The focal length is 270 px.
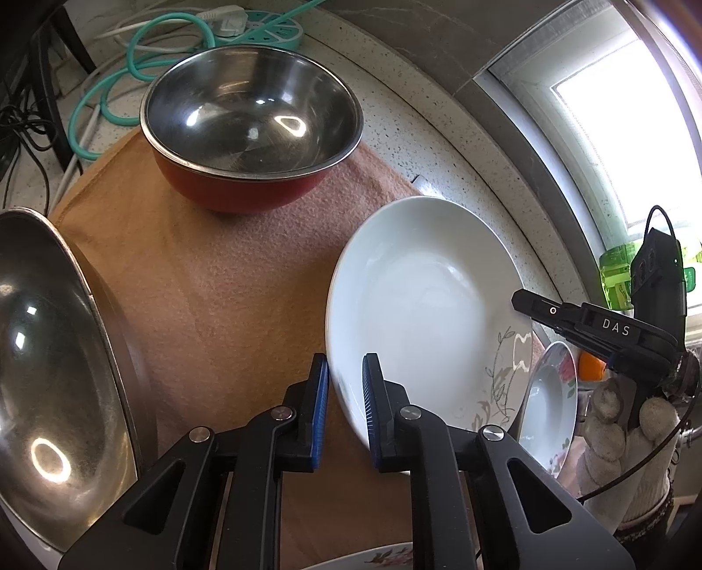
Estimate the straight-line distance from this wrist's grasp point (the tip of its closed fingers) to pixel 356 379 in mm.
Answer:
14

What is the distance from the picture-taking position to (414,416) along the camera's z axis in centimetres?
7.7

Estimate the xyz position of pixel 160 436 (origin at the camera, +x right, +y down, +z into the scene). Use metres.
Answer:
(-0.097, 0.075, 0.100)

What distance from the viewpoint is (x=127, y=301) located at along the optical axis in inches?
4.13

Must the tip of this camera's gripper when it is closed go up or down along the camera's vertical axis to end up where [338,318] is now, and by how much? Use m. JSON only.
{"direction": "up", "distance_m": 0.021}

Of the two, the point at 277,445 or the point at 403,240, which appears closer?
the point at 277,445

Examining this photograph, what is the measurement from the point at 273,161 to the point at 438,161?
211mm

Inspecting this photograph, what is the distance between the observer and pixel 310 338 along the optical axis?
0.467 feet

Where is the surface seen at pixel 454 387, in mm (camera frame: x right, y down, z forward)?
(80, 71, 180)

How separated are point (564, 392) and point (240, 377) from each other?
34.2cm

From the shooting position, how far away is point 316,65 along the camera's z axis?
118mm

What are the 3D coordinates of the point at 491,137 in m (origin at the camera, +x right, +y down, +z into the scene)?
(0.178, -0.189, 0.256)

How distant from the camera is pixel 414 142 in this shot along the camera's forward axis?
0.858ft

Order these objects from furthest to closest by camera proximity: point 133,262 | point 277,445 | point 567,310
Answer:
point 567,310 > point 133,262 > point 277,445

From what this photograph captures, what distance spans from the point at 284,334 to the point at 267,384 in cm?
2.8

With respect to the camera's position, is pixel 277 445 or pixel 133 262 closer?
pixel 277 445

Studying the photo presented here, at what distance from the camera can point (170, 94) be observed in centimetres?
8.6

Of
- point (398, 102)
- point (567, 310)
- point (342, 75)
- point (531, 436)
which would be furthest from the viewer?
point (398, 102)

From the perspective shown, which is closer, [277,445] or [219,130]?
[277,445]

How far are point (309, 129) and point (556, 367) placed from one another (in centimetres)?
32.1

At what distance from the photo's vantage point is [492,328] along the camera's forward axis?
0.659 ft

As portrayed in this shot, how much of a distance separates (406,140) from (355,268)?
20.0cm

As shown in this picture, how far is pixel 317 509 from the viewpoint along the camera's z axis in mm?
124

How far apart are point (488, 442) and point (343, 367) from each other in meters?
0.079

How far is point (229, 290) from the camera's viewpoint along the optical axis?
12.9 cm

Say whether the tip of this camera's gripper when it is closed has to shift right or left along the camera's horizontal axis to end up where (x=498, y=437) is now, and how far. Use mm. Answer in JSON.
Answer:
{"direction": "right", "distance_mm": 47}

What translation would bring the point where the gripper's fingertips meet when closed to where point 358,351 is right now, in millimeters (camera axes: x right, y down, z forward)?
(7, -2, 16)
